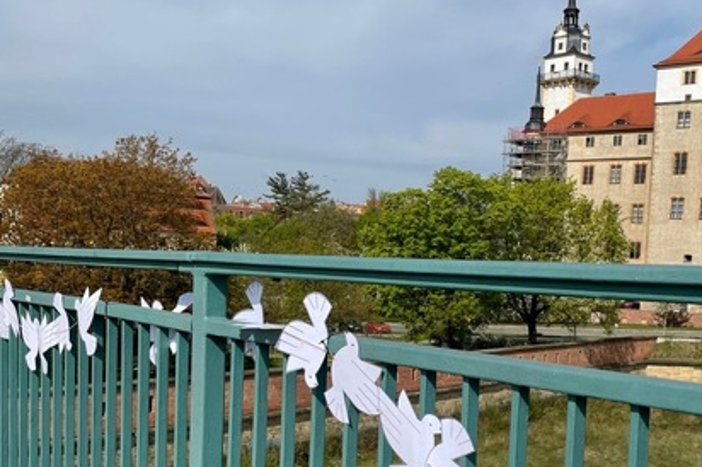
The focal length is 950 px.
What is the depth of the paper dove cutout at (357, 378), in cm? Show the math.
Edge pixels: (354, 336), (342, 423)
True span ≈ 21.1 cm
Span in pixels = √((354 - 342)² + (423 - 336)²) = 88 px
Distance = focal length × true span / span in pixels = 950 × 21.1 / 88 = 227.8 cm
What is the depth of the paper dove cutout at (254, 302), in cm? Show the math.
Edge pixels: (259, 281), (240, 323)
True span ≈ 13.3 cm
Span in pixels = √((259 - 240)² + (323 - 281)²) = 46 px
Distance = focal length × true span / span in pixels = 950 × 13.3 / 46 = 274.7 cm
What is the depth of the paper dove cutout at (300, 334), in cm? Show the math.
Edge pixels: (318, 291), (291, 372)
True span ≈ 21.4 cm
Span in pixels = √((318 - 291)² + (372 - 291)²) = 85 px
Distance = focal length × true span / span in pixels = 950 × 21.4 / 85 = 239.2 cm
